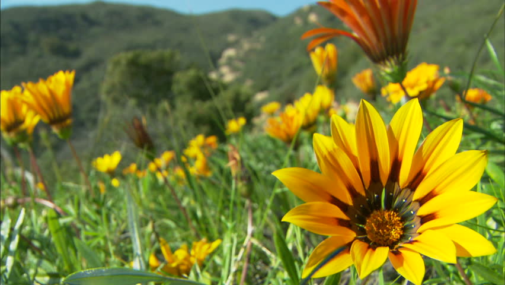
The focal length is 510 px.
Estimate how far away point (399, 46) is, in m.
0.26
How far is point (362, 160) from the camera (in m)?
0.20
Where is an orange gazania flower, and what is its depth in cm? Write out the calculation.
Location: (53, 101)
Edge pixels: (46, 79), (63, 138)
Span in the image = sqrt((63 - 46)**2 + (138 - 79)**2) = 61 px
Actual span ~ 4.8 cm
Depth = focal length * actual span / span in the image = 510 * 4.8 / 61 = 40.1 cm
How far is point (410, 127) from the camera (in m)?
0.19
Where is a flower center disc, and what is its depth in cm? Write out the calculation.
Location: (384, 228)
Edge pixels: (368, 217), (399, 239)
Span in the image = sqrt((399 - 368)**2 + (239 - 217)**2) = 38 px
Actual span ~ 1.5 cm
Depth = focal length * actual span / span in the image = 510 * 1.5 / 38 = 20.1 cm
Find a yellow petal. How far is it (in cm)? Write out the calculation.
Location: (371, 145)
Edge pixels: (366, 101), (376, 181)
Span in the image = sqrt((376 - 366)**2 + (181 - 101)**2) = 81 px
Actual span ~ 3.1 cm
Depth = focal length * actual span / span in the image = 510 * 3.1 / 81 = 19.5 cm
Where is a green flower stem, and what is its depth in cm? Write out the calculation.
Location: (80, 168)
Edge pixels: (67, 139), (94, 197)
Span in the image = sqrt((94 - 67)**2 + (197 - 139)**2) = 64 px
Actual span ~ 5.5 cm
Depth = focal length * actual span / span in the image = 510 * 5.5 / 64 = 43.8 cm
